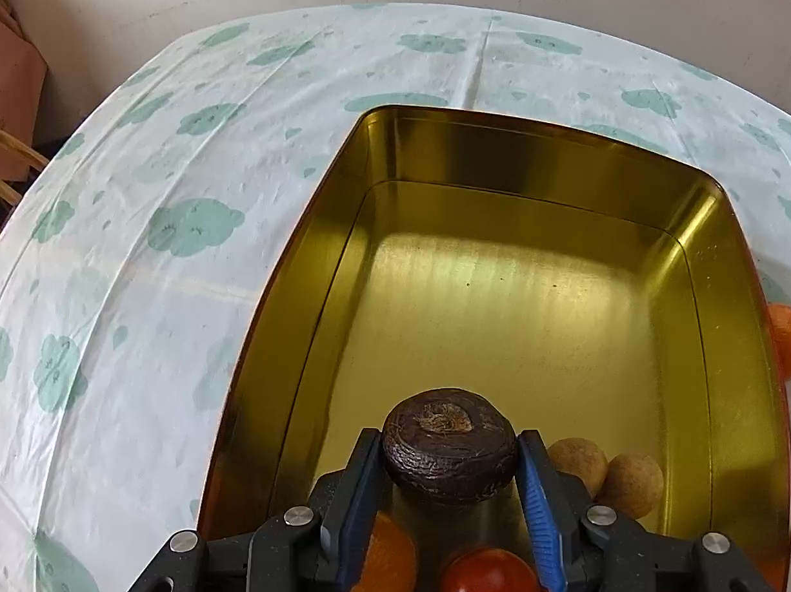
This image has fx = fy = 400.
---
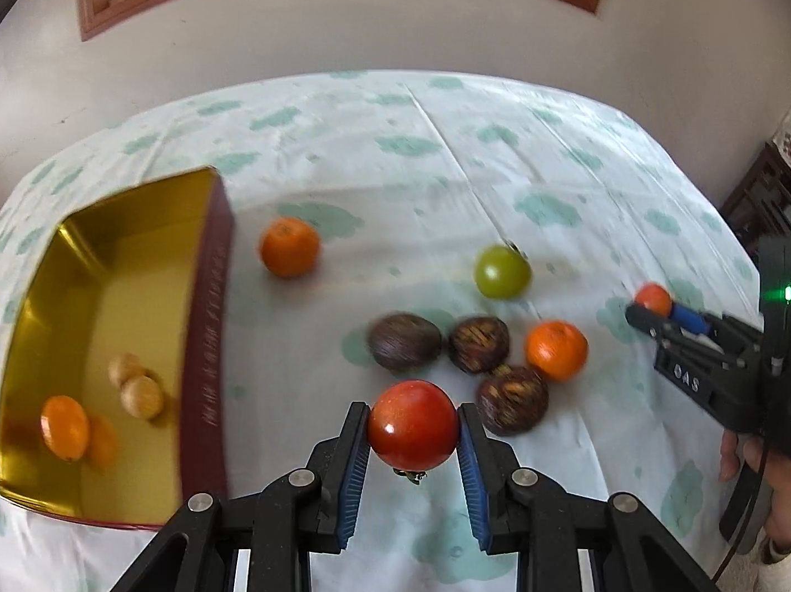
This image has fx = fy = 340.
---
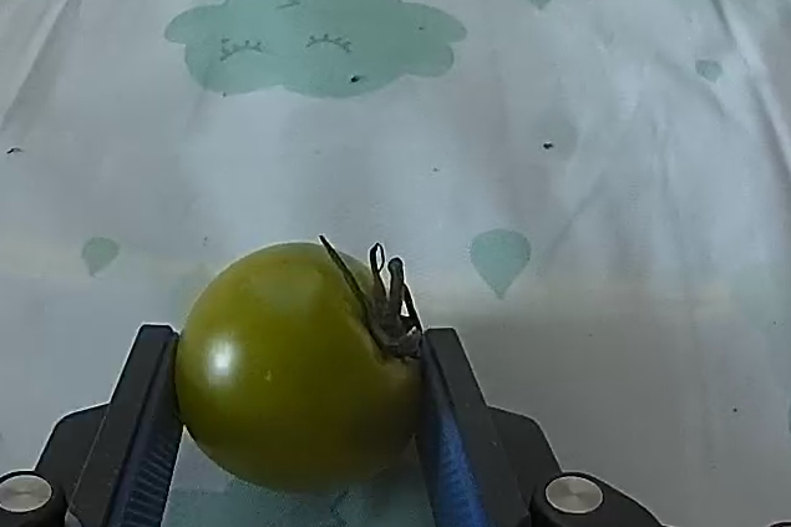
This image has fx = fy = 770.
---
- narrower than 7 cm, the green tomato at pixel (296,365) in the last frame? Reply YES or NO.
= YES.
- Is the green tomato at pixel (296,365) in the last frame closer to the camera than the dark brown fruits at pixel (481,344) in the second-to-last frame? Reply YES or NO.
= YES.
